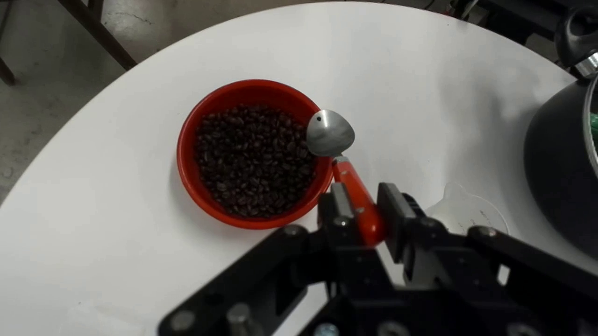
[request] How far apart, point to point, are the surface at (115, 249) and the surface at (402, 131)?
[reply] 360 mm
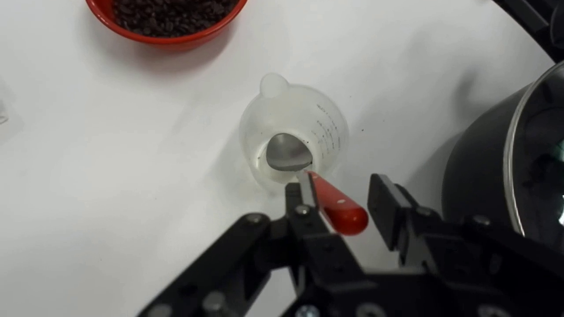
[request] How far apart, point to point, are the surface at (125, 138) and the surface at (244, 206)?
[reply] 138 mm
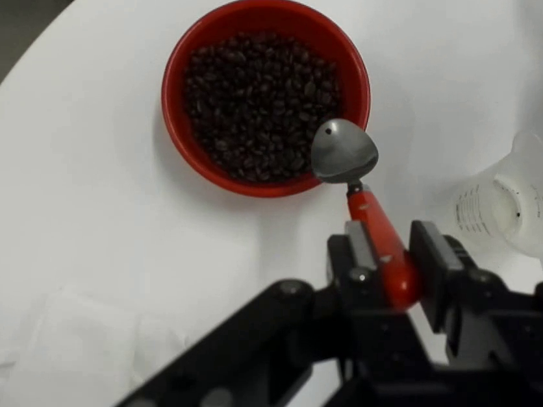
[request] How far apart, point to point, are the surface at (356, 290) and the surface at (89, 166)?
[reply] 352 mm
